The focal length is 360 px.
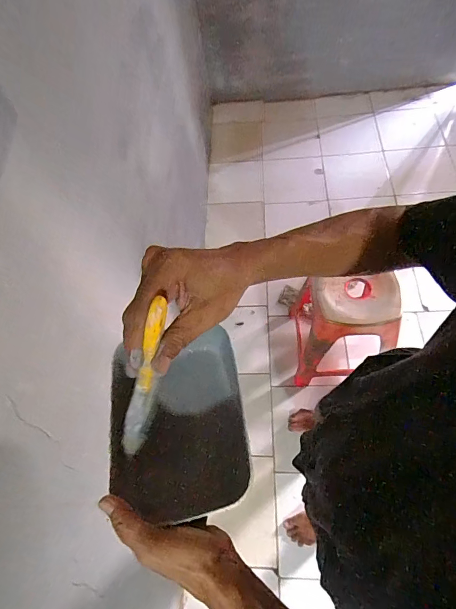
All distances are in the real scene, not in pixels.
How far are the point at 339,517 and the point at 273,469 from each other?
0.908m

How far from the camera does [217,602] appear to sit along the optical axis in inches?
12.32

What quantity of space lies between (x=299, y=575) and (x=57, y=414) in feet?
3.269

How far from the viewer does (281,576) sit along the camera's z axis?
3.636 feet

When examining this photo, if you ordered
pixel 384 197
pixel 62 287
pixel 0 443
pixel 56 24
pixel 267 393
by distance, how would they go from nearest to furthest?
pixel 0 443 < pixel 62 287 < pixel 56 24 < pixel 267 393 < pixel 384 197

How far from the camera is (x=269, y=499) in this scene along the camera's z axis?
1219 mm

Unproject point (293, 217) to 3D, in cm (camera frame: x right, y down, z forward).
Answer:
(30.9, -40.6, 170.8)

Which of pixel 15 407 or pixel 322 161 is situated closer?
pixel 15 407

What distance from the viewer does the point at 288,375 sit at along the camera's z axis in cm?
140.3

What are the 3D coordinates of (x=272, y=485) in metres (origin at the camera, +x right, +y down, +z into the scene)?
(0.151, 0.616, 1.239)

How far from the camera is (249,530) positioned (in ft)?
3.822

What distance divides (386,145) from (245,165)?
0.691 metres

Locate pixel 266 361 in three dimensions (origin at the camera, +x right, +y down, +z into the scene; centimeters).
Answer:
(15.0, 22.3, 141.8)

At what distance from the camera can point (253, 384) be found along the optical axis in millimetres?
1372

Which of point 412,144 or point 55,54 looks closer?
point 55,54

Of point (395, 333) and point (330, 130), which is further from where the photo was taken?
point (330, 130)

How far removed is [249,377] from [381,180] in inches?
46.74

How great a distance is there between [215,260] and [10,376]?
325mm

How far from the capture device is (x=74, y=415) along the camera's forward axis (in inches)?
22.69

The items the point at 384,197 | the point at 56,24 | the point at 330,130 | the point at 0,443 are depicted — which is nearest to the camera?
the point at 0,443

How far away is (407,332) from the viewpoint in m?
1.445

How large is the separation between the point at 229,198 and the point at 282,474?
4.082ft

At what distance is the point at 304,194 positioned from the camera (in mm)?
1796
